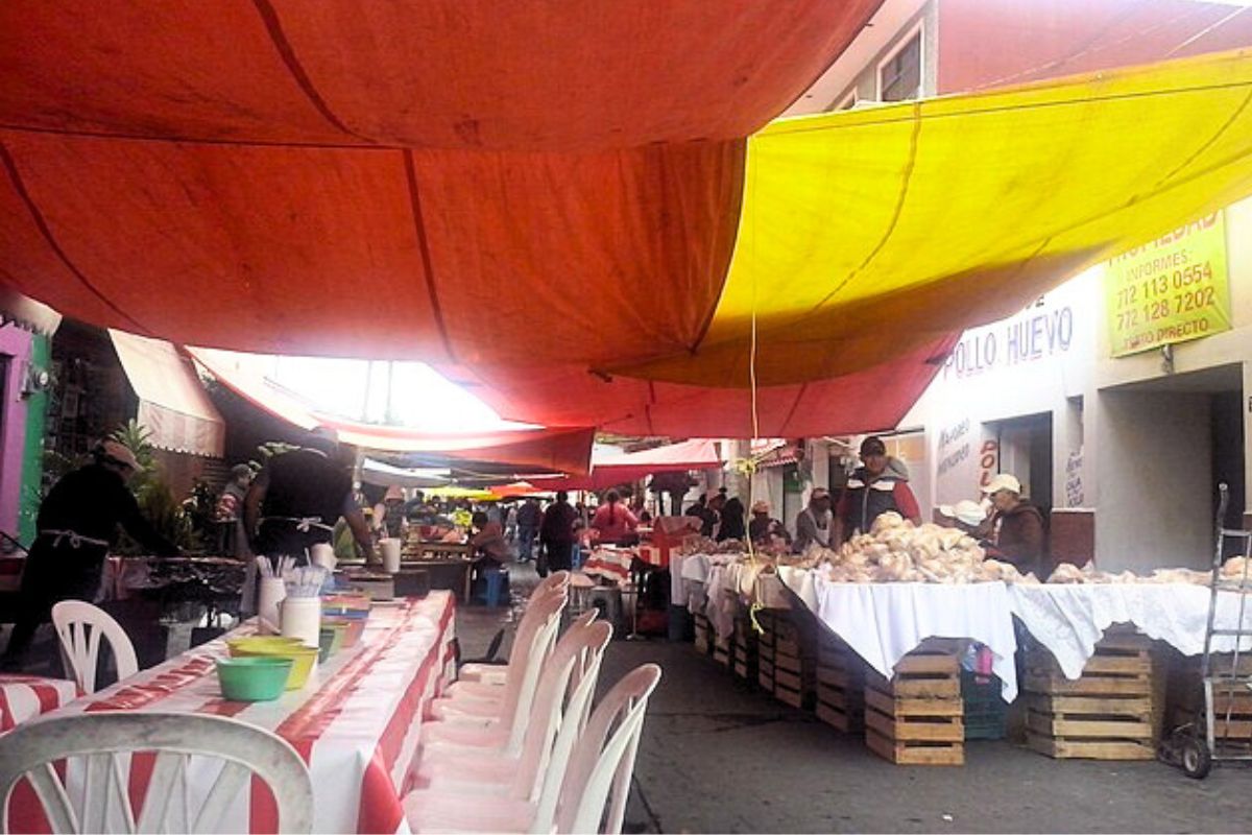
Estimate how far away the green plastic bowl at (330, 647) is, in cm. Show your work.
Edge pixels: (324, 626), (322, 663)
Physical size ≈ 13.1 cm
Size in pixels = √((324 − 322)² + (663 − 626)²) = 37 px
Focal length ≈ 1100 px
Distance = focal length × physical size / size in pixels = 1100 × 13.1 / 37 = 389.5 cm
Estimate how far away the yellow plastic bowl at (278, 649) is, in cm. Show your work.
Edge pixels: (231, 640), (304, 686)
Physical size ≈ 25.1 cm
Size in pixels = √((304 − 231)² + (686 − 640)²) = 86 px
Distance = focal length × physical size / size in pixels = 1100 × 25.1 / 86 = 321.0 cm
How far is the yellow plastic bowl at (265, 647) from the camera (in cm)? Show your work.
Edge pixels: (227, 645), (303, 646)
Physical size ≈ 22.8 cm
Size in pixels = √((303 − 227)² + (646 − 645)²) = 76 px
Distance = focal length × physical size / size in pixels = 1100 × 22.8 / 76 = 330.0 cm
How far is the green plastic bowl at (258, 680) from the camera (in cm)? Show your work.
Edge pixels: (216, 670), (291, 670)
Physical size ≈ 20.5 cm
Size in pixels = 291 − 216 = 75 px
Distance = focal length × physical size / size in pixels = 1100 × 20.5 / 75 = 300.7 cm
